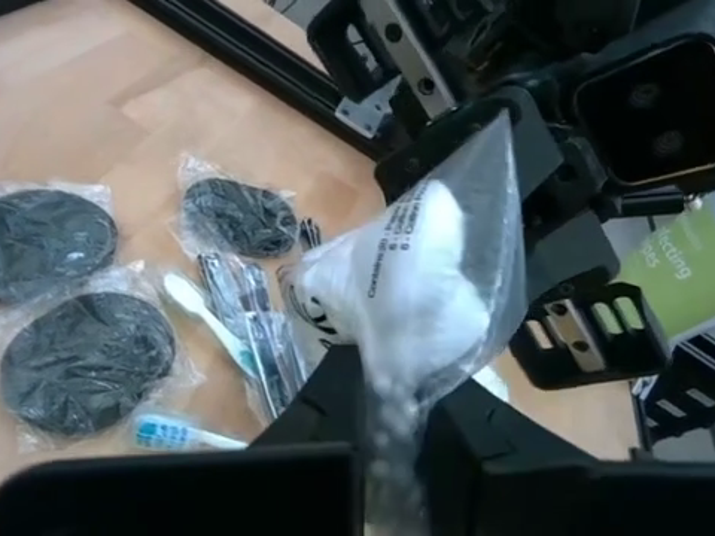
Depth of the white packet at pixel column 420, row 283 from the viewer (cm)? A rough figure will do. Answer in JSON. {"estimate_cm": 9}
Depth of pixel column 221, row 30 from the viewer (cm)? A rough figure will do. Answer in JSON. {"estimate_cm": 52}
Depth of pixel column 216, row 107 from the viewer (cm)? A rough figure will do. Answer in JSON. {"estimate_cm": 47}
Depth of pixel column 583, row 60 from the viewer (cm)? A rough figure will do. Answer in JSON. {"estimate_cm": 16}
